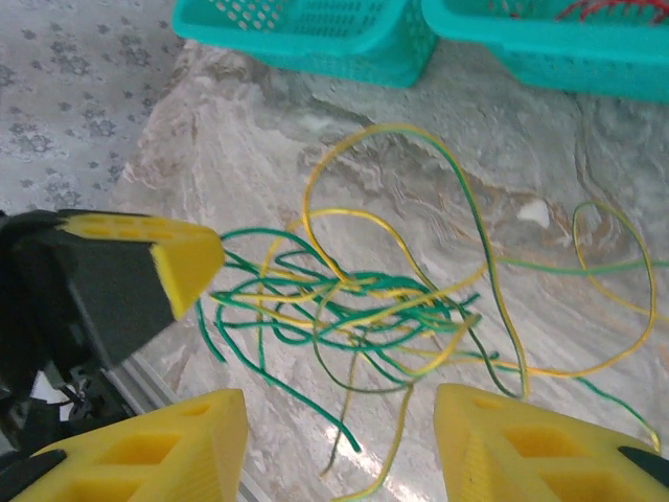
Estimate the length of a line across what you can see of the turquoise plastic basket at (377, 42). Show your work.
Real size ≈ 19.9 cm
Edges: (203, 43), (434, 43)
Size in the image = 434 − 203 = 231 px
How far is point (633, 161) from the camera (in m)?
0.256
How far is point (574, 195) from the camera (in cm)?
26.9
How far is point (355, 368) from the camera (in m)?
0.319
